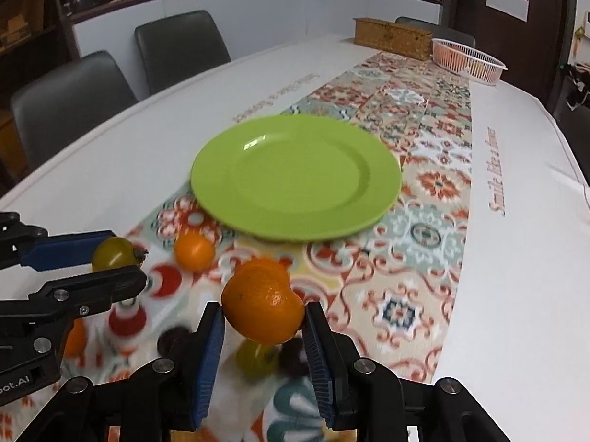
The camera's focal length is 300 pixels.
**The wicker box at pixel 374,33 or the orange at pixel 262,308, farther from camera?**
wicker box

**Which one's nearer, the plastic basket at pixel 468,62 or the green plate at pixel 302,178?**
green plate

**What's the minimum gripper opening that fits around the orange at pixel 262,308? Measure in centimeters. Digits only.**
3

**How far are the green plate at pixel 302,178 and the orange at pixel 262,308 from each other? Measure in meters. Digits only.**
0.22

